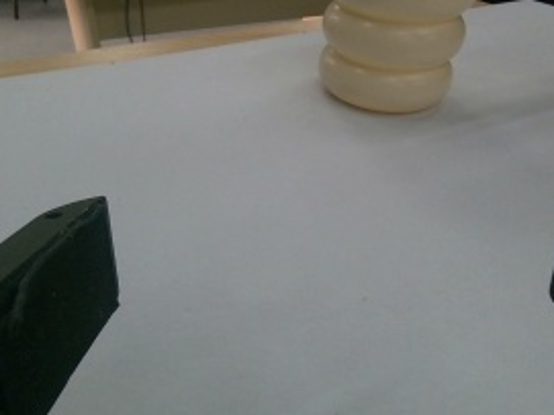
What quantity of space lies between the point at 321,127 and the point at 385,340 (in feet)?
0.568

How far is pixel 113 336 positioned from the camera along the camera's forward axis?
0.173 meters

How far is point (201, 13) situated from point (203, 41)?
1.117 metres

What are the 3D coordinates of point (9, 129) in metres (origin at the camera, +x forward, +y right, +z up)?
(0.294, -0.176, 0.051)

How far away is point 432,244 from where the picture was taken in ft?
0.723

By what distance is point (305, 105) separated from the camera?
0.337 metres

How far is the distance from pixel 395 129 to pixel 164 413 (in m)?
0.238

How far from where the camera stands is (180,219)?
22.9cm

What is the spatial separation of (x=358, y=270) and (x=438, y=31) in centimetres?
18.3

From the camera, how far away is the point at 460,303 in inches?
7.54

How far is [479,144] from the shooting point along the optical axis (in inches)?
11.88

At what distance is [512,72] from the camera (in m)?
0.407

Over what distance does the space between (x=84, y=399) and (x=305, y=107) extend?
24.5 cm

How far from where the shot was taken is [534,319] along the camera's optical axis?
0.186 m

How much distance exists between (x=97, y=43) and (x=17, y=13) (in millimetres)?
1686

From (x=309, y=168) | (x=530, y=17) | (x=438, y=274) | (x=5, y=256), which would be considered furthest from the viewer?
(x=530, y=17)

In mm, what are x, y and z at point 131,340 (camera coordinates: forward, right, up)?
(172, -56, -51)

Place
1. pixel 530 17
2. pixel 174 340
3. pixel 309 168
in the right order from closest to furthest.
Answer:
pixel 174 340, pixel 309 168, pixel 530 17

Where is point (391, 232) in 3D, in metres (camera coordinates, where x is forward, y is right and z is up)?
(0.227, 0.059, -0.013)

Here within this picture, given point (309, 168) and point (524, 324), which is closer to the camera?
point (524, 324)

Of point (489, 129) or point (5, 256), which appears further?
point (489, 129)

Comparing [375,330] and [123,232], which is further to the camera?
[123,232]

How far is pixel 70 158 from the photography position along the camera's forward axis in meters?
0.271
